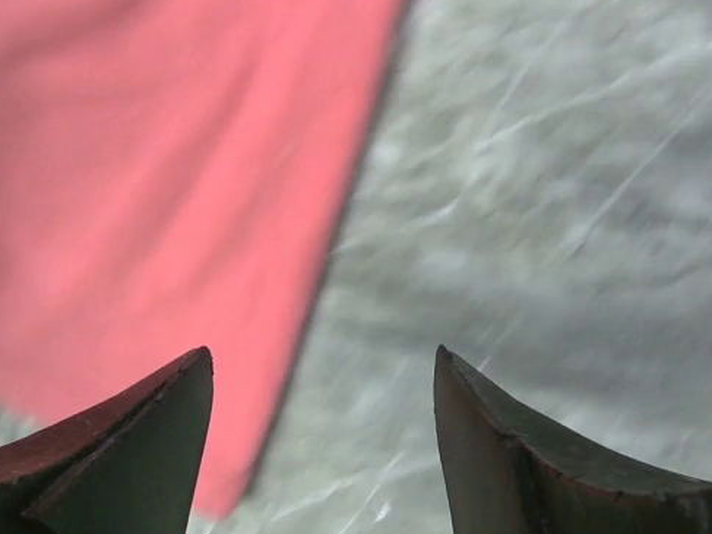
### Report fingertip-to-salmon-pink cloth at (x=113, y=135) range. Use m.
0.106 m

